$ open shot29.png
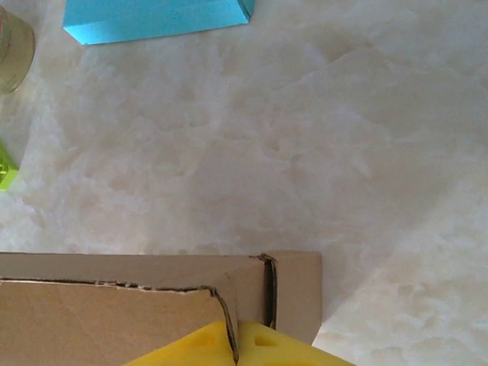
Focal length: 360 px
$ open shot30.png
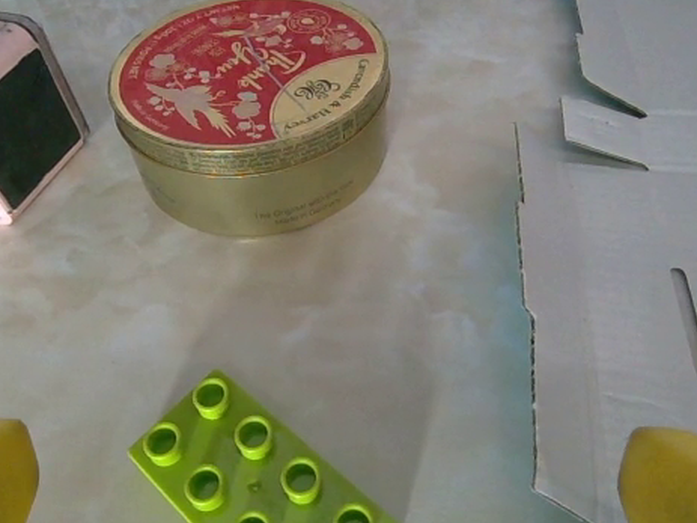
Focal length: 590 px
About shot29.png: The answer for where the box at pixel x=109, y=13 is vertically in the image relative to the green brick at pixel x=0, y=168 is up.
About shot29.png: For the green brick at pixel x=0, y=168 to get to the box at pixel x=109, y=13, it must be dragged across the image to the right.
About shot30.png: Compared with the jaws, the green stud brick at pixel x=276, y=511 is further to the left in the image.
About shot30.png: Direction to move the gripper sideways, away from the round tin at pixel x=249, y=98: right.
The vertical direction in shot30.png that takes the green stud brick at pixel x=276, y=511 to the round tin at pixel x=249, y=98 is up.
